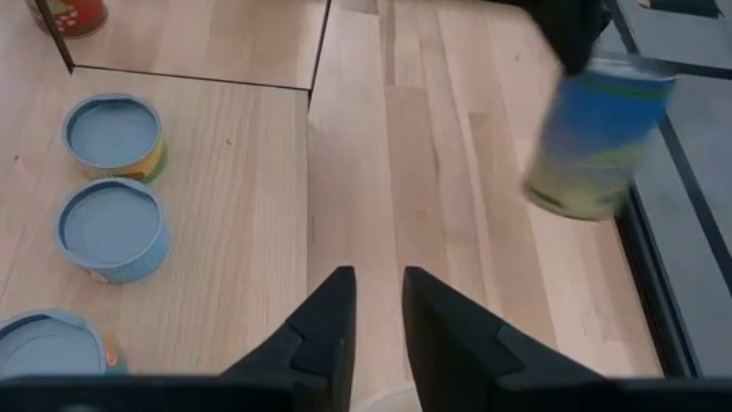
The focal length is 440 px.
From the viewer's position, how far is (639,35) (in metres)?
2.197

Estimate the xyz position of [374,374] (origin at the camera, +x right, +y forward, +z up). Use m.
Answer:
(0.006, 0.340, -0.132)

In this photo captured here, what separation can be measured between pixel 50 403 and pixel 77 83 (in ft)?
1.298

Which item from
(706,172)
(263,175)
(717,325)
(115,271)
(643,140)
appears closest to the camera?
(115,271)

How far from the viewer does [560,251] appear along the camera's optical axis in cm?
43.6

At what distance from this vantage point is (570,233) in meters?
0.448

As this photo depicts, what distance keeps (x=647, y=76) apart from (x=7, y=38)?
53.5 centimetres

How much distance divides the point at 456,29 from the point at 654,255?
1.114ft

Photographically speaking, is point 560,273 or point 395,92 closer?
point 560,273

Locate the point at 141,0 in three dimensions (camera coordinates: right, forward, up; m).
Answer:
(-0.241, 0.462, 0.220)

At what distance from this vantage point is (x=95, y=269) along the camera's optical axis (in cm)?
25.6

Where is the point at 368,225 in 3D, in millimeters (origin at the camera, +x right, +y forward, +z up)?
(1, 400, -18)

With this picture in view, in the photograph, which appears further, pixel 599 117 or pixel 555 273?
pixel 555 273

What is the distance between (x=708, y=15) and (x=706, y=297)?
171.1 centimetres

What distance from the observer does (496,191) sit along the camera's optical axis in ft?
1.482

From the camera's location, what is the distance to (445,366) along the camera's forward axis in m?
0.079

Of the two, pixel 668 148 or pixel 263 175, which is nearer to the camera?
pixel 263 175

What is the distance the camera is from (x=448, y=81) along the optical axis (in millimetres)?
510

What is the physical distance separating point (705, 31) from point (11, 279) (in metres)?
3.018

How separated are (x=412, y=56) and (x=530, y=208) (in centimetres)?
21.8

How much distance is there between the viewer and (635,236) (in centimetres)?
45.1

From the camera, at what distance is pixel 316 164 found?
0.417 m

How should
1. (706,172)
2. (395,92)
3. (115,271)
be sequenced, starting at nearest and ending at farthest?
(115,271)
(395,92)
(706,172)
